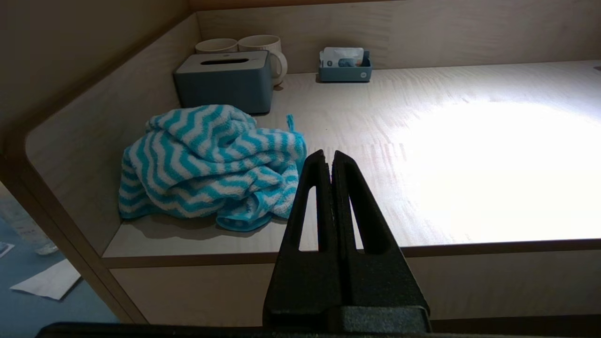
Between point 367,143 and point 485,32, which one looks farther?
point 485,32

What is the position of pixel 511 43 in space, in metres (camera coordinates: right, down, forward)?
(0.487, -0.302, 0.697)

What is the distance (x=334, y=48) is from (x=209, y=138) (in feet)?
1.41

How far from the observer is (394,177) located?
420 millimetres

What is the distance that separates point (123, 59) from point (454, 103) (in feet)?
1.82

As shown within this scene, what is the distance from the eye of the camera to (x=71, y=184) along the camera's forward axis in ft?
0.96

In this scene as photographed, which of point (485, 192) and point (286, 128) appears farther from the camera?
point (286, 128)

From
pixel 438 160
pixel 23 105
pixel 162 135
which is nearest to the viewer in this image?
pixel 23 105

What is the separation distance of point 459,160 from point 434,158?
0.113 ft

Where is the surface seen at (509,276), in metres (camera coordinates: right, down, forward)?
(0.247, 0.122, 0.359)

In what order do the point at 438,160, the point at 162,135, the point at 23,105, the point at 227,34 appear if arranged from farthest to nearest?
the point at 227,34, the point at 438,160, the point at 162,135, the point at 23,105

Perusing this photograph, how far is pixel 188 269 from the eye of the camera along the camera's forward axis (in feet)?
1.12

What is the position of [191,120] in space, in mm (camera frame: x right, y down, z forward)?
(-122, -59, 340)

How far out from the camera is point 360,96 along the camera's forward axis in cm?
62.3

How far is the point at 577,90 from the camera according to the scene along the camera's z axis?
23.61 inches

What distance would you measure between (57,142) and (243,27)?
492mm

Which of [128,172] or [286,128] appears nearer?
[128,172]

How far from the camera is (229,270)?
342 mm

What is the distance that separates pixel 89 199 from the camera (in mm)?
318

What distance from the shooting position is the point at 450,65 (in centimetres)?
72.5

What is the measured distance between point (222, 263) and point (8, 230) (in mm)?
669

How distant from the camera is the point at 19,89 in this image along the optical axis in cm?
26.2

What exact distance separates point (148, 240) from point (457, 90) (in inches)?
24.43
